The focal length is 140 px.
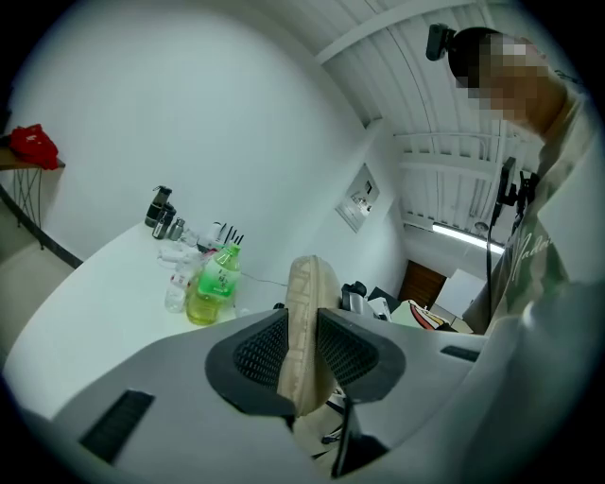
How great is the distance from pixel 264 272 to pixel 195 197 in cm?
85.1

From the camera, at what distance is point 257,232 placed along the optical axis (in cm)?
114.7

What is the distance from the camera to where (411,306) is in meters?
0.743

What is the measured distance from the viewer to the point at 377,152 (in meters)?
1.305

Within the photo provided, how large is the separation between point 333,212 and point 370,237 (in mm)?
781

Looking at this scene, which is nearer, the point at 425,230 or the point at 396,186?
the point at 396,186

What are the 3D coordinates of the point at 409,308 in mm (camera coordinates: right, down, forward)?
(695, 442, 737)

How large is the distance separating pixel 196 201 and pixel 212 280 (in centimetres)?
77.5

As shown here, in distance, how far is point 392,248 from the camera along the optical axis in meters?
2.826

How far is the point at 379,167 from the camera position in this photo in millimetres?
1395

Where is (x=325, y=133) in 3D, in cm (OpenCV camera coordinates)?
(22.6, -100.1, 115.1)

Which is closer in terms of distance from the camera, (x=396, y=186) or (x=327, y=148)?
(x=327, y=148)

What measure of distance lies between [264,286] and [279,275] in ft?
0.620

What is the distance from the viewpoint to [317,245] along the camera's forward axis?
128.0 cm

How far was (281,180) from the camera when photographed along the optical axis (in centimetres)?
110.5

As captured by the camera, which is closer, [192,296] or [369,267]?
[192,296]

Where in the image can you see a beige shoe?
(307, 322)

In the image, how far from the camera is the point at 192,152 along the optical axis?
71.3 centimetres
